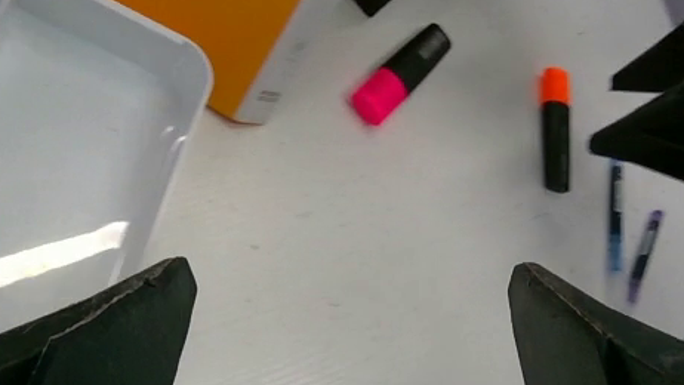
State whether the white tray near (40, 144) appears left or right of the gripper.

left

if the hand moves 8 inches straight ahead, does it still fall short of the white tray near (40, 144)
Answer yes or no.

no

